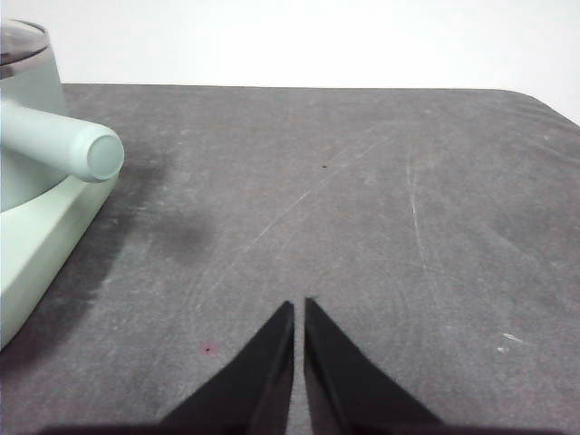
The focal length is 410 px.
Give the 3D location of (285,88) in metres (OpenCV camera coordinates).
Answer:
(-0.019, -0.216, 0.690)

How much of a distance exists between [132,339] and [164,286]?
0.153 ft

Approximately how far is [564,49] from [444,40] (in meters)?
0.203

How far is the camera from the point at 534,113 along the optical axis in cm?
62.6

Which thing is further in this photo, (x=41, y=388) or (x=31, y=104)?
(x=31, y=104)

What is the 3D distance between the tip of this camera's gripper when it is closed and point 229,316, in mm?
158

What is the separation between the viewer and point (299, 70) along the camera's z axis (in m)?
0.677

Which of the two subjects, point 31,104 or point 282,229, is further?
point 282,229

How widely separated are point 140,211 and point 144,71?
0.393m

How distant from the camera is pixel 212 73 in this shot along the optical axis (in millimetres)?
673

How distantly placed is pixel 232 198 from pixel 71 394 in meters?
0.214

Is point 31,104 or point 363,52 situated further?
point 363,52

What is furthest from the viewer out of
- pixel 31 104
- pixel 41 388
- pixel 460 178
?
pixel 460 178

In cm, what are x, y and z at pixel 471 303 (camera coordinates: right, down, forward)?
(12.3, 6.1, 28.9)

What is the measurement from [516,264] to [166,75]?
0.584m

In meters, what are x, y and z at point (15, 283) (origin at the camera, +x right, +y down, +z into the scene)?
(-0.149, 0.036, 0.218)

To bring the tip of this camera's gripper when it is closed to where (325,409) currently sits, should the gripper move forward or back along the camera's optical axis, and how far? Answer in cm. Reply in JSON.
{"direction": "back", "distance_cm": 3.7}

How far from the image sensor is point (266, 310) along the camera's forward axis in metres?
0.276

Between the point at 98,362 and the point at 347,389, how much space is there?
21.2cm

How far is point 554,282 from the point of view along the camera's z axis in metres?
0.310

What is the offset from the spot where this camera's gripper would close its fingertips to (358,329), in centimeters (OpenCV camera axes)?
(3.9, 4.4, 14.2)

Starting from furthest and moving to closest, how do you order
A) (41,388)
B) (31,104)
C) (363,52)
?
(363,52), (31,104), (41,388)

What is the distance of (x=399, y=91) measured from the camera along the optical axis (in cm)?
69.9

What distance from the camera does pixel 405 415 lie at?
6.8 cm

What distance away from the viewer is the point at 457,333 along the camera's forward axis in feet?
0.873

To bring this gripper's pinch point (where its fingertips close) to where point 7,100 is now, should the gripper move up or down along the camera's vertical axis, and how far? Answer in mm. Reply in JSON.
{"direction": "up", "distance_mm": 98}

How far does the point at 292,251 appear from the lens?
328 millimetres
